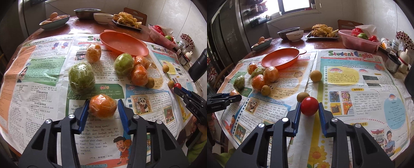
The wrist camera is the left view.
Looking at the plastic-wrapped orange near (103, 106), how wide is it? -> 1.5 inches
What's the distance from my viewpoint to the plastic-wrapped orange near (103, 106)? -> 3.7 inches
